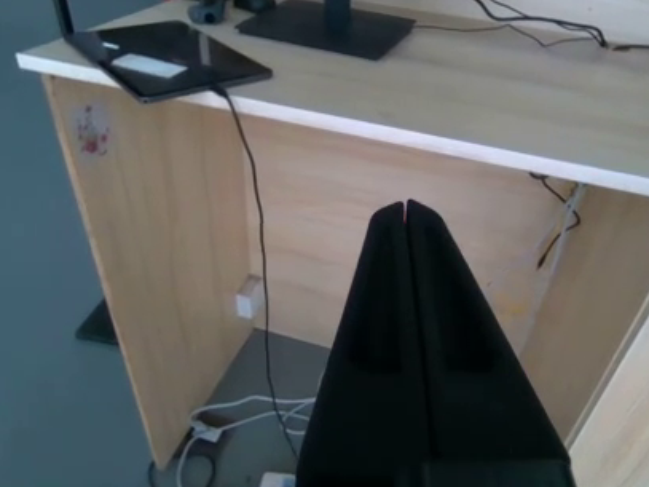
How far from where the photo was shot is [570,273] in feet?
3.091

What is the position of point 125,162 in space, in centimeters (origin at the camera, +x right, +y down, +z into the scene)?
(-30.8, -12.7, 86.8)

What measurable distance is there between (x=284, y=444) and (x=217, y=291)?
1.337 feet

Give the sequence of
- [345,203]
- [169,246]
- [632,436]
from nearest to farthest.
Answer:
[632,436] → [169,246] → [345,203]

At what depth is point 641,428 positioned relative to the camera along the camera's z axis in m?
0.678

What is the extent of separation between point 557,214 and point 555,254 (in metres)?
0.093

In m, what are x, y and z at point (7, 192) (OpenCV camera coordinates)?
(-1.148, -0.186, 2.057)

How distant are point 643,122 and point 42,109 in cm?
248.4

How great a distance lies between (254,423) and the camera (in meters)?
1.349

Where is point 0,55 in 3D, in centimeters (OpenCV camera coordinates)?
(-160.3, -94.4, 281.5)

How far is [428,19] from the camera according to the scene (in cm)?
87.0

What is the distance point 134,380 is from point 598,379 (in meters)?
0.834

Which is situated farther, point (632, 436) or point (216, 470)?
point (216, 470)

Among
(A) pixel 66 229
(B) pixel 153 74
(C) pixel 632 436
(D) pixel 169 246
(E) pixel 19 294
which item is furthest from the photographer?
(A) pixel 66 229

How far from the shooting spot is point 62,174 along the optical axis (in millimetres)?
2123

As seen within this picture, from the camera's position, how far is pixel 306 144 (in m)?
1.153

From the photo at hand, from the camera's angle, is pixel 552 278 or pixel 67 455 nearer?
pixel 552 278

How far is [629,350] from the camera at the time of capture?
61.2cm

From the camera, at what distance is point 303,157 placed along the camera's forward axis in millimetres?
1175

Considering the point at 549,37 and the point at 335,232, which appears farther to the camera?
the point at 335,232

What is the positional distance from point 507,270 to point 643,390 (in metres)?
0.555

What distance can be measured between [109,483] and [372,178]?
3.034ft

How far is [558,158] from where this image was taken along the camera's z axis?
1.669ft
